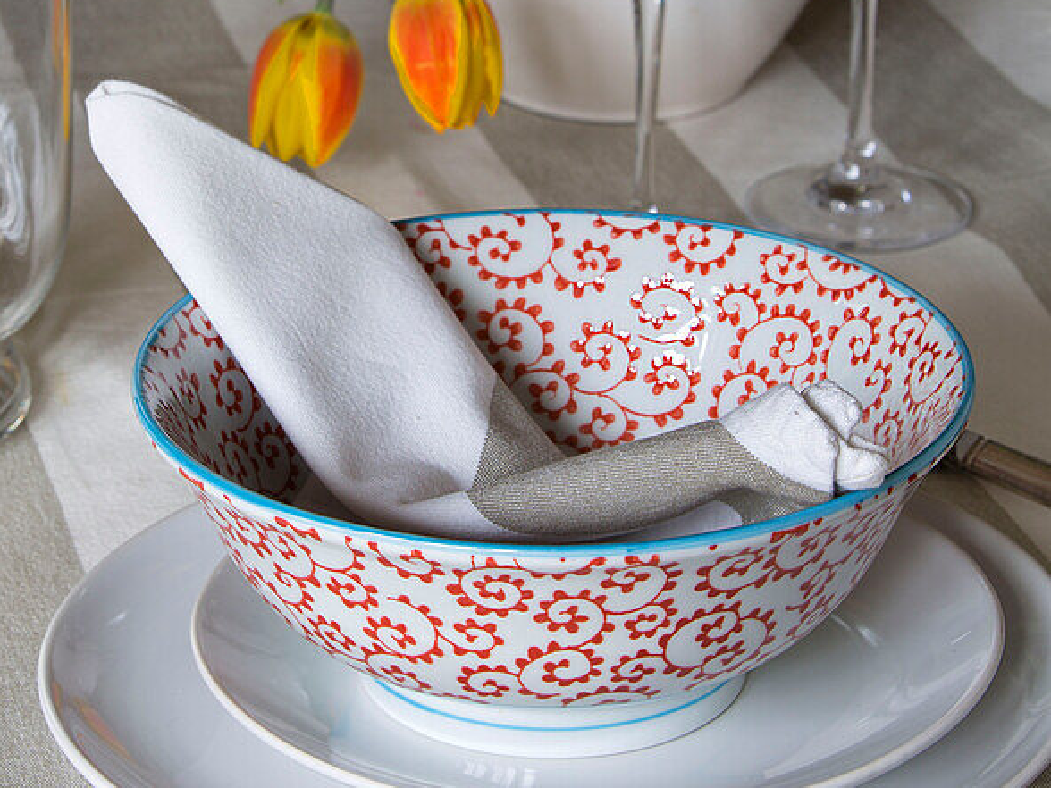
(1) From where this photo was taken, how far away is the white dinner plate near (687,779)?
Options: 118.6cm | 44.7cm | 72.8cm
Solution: 72.8cm
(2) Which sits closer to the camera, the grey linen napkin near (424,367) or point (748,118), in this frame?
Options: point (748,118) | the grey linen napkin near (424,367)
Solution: the grey linen napkin near (424,367)
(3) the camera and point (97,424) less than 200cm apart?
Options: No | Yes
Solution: Yes
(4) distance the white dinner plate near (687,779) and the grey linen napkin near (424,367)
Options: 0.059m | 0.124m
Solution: 0.124m
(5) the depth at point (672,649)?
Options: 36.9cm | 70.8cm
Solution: 70.8cm
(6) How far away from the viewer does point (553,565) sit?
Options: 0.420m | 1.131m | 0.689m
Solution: 0.689m
